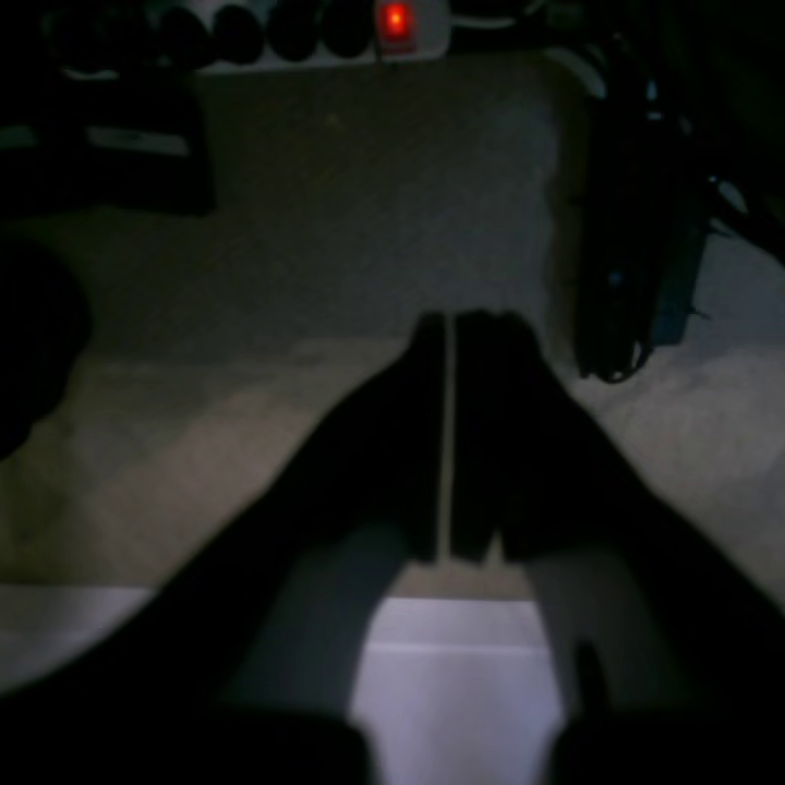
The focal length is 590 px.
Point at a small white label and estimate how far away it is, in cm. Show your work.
Position in the image: (129, 140)
Edges: (87, 135), (187, 147)
Apparent size = sqrt((187 - 87)^2 + (147 - 135)^2) = 101 px
Actual size: about 9.2 cm
Depth = focal length * actual size / apparent size = 590 * 9.2 / 101 = 53.7 cm
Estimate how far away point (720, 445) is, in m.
0.897
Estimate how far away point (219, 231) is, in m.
0.688
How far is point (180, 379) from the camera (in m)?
0.825
